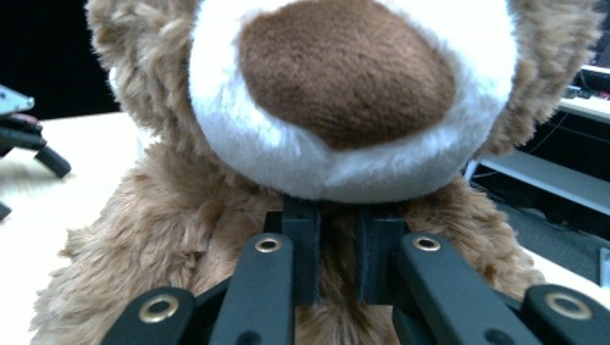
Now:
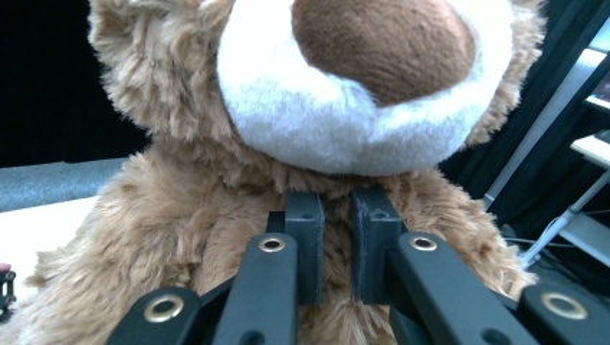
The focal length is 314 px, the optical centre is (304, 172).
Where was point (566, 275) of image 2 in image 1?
[493, 199]
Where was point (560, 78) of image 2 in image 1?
hidden
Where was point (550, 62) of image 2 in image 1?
hidden
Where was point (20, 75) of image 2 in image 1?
out of view
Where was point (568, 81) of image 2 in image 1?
hidden
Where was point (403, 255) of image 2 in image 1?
on the gripper
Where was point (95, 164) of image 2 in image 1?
hidden
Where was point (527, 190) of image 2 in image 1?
hidden
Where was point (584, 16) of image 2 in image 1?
out of view
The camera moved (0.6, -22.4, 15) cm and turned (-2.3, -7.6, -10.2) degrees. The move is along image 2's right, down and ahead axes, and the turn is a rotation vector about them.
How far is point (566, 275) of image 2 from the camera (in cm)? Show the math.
Match in image 1: (493, 199)
Lens distortion: small
With the camera's turn undone = (493, 199) rotated by (2.3, 7.6, 10.2) degrees = (546, 228)
Parallax in y = 228 − 275 = -47 px
Pixels from centre = 228 − 172 = 56 px
Depth = (focal length × move down − pixels from centre × move ahead) ÷ parallax = (314 × (-22.4) − 56 × 15) ÷ (-47) = (-7033.6 − 840) ÷ (-47) = -7873.6 ÷ (-47) = 167.5 cm
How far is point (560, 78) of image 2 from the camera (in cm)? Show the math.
Match in image 1: hidden, so can't triangulate
Estimated depth ≈ 156.7 cm
